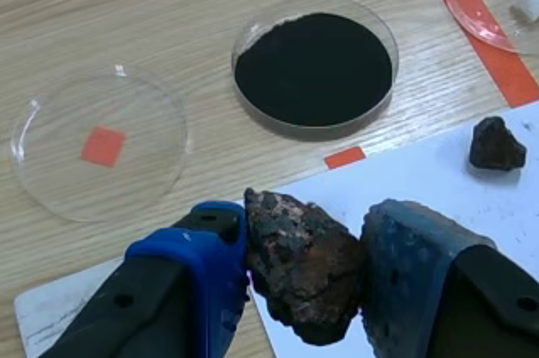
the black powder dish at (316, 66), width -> About 8.7 cm
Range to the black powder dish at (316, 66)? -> About 36.0 cm
